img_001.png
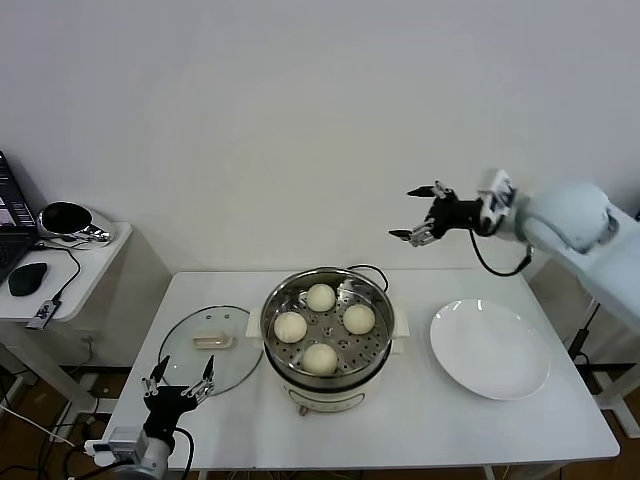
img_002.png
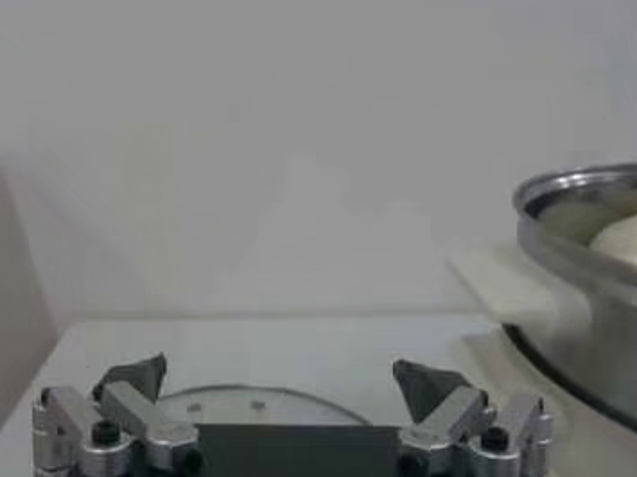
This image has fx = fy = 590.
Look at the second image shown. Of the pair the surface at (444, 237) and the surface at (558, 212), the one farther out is the surface at (444, 237).
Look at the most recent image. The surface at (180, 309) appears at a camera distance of 68.0 centimetres.
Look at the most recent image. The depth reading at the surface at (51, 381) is 55.3 centimetres.
